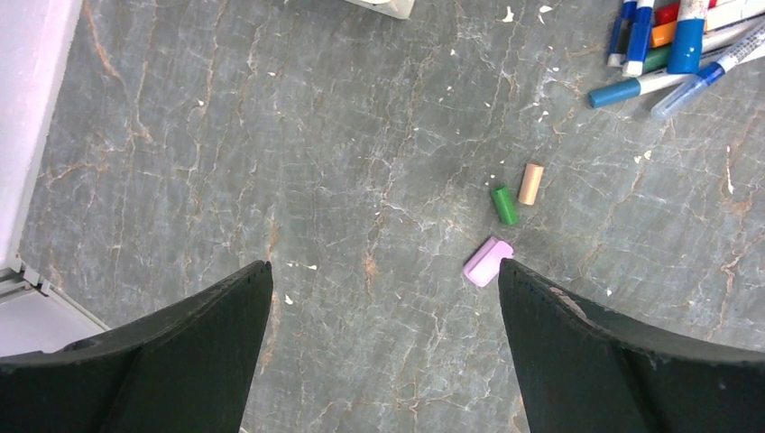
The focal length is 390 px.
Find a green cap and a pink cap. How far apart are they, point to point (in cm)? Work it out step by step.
Green cap: at (504, 205), depth ≈ 30.6 cm
Pink cap: at (488, 262), depth ≈ 31.2 cm
Gap in the image plane ≈ 4.7 cm
Depth gap = 31.2 - 30.6 = 0.6 cm
Distance = √(gap in the image plane² + depth gap²) = √(4.7² + 0.6²) = 4.7 cm
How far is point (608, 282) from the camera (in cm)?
30.9
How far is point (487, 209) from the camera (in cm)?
32.0
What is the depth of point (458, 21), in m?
0.292
